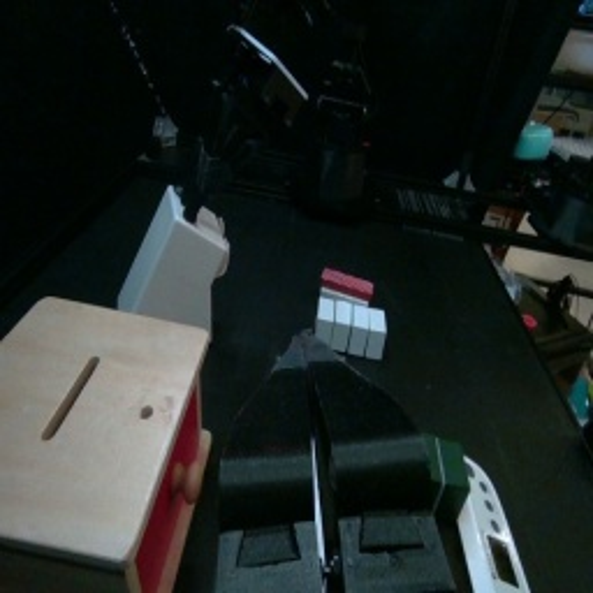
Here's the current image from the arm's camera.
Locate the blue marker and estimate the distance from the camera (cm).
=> Not in frame.
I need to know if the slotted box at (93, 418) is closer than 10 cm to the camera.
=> No.
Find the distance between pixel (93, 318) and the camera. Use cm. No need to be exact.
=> 33
